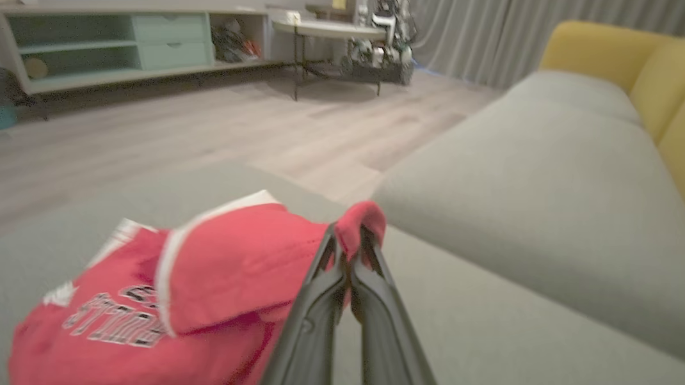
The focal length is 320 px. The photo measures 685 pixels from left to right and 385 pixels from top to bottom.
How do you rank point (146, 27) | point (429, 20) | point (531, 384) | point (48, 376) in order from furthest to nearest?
1. point (429, 20)
2. point (146, 27)
3. point (531, 384)
4. point (48, 376)

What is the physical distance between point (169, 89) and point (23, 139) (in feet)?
3.146

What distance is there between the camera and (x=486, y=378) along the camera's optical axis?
22.9 cm

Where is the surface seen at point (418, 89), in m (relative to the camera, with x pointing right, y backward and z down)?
(0.686, -2.885, -0.927)

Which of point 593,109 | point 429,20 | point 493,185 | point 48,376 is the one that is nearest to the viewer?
point 48,376

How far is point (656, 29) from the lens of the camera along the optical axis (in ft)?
8.156

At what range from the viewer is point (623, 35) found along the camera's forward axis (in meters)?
1.980

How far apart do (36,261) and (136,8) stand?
187.7 centimetres

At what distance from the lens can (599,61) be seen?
6.857 ft

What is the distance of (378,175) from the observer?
134.9 cm

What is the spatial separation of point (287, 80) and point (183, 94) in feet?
2.952

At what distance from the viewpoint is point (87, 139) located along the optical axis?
4.608ft

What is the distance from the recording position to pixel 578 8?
9.024 ft

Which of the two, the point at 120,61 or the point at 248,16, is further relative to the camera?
the point at 248,16

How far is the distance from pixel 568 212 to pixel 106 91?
2509mm

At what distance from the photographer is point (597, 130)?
894mm

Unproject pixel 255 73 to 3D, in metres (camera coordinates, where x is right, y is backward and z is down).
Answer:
(-0.757, -2.793, -1.035)

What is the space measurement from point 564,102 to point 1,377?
162.1 centimetres

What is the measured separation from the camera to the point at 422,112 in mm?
2251

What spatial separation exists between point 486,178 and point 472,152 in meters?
0.121

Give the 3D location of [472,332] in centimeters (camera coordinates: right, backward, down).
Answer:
(11.2, -26.6, 12.1)

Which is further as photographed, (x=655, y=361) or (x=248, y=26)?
(x=248, y=26)

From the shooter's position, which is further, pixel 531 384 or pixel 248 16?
pixel 248 16
